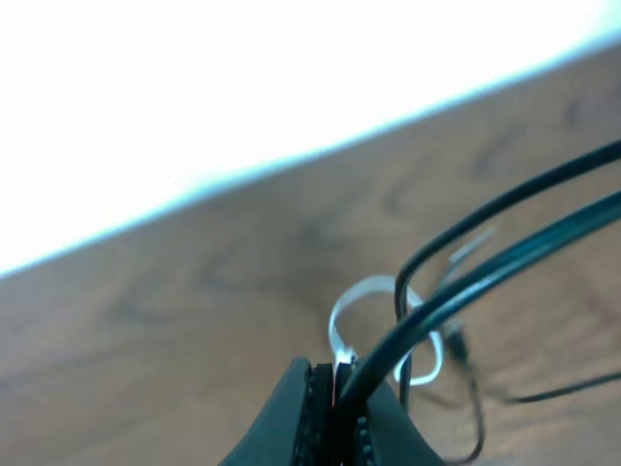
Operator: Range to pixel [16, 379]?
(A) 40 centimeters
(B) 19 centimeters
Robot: (A) 40 centimeters
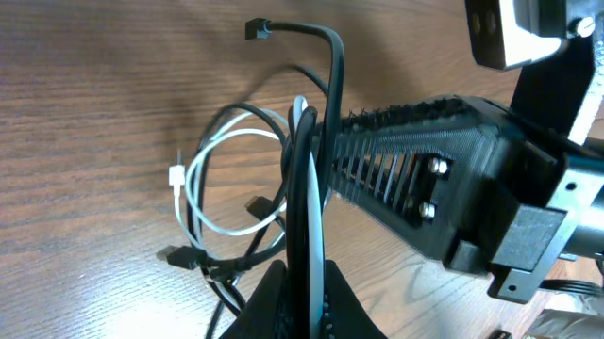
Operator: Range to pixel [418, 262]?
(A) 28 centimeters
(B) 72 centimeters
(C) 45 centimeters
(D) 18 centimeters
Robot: (C) 45 centimeters
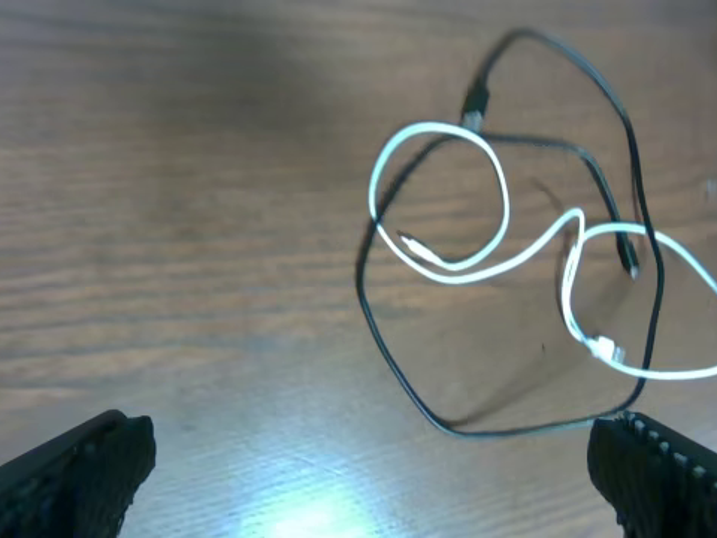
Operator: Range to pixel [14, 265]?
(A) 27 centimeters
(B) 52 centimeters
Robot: (A) 27 centimeters
